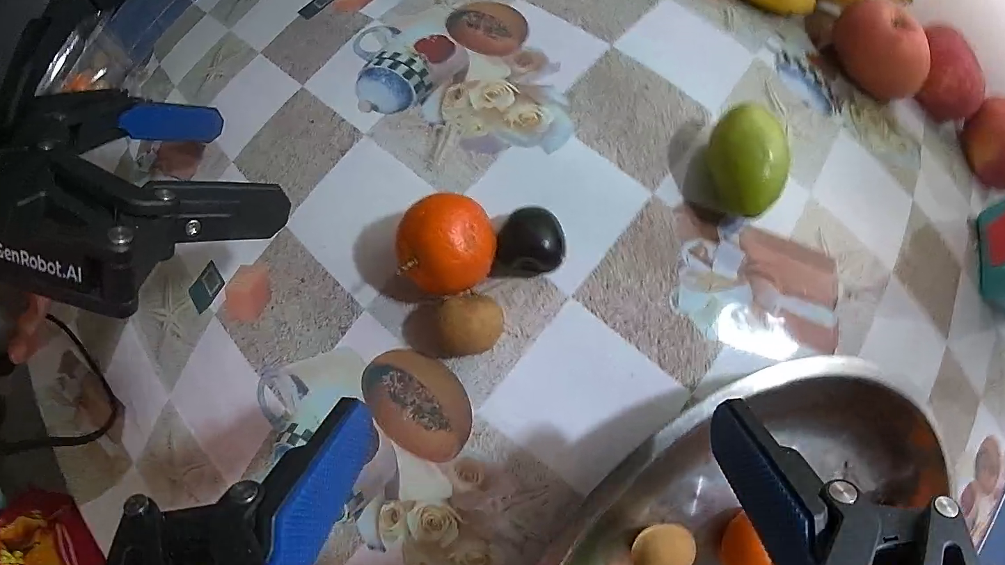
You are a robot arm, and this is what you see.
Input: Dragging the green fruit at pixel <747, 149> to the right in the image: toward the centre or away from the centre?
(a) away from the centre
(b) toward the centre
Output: a
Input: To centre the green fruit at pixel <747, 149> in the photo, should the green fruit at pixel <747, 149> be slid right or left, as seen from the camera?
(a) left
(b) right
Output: a
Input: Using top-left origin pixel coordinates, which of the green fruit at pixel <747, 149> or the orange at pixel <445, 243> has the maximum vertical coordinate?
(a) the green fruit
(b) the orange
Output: b
